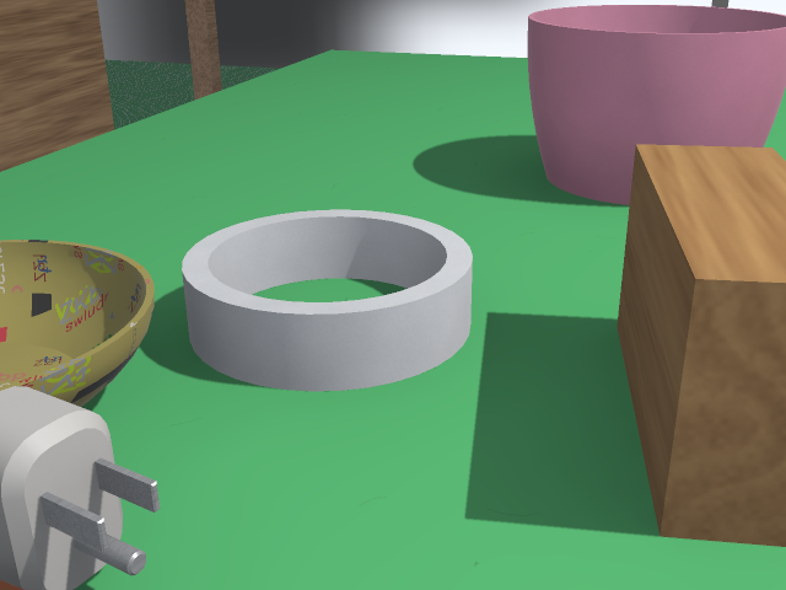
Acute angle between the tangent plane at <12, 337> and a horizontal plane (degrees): 32
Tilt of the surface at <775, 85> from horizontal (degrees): 83
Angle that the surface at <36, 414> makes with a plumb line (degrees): 90
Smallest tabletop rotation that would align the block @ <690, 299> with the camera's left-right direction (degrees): 82
